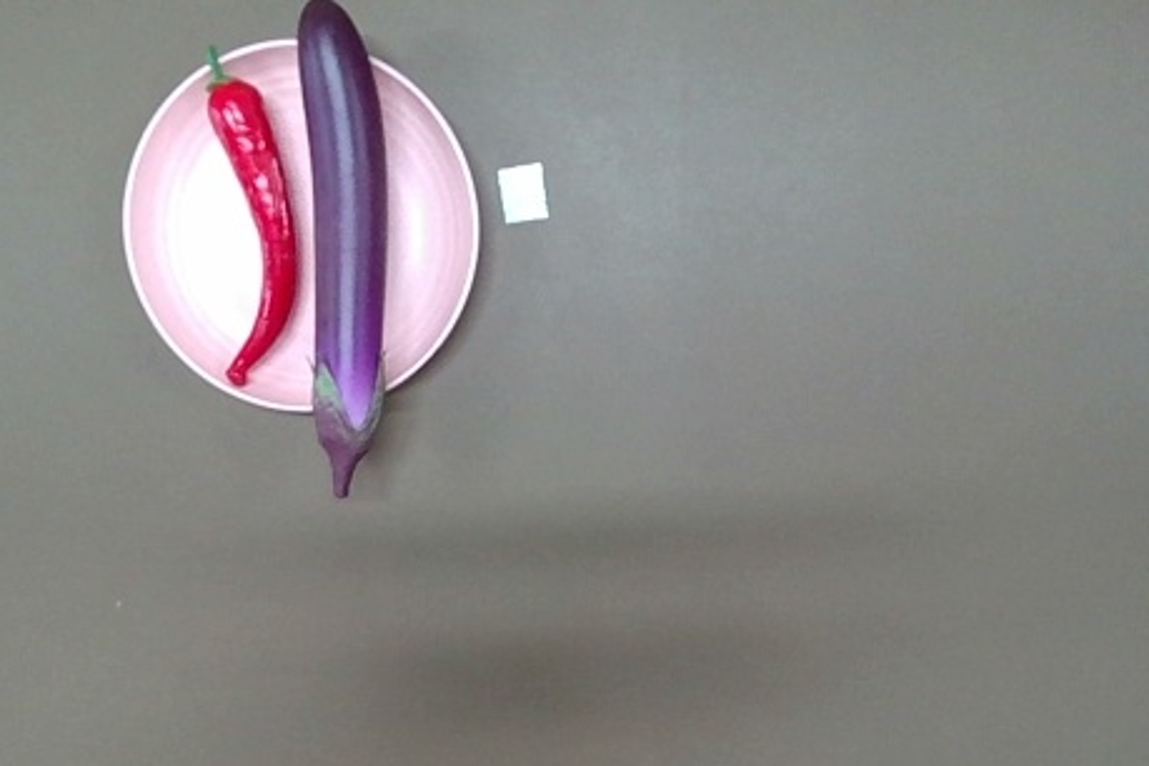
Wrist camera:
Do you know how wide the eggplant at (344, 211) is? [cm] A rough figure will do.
~4 cm
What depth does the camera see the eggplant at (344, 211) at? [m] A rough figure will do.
~0.49 m
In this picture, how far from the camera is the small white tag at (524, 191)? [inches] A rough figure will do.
~21 in
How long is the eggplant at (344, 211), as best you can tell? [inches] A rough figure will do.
~9 in
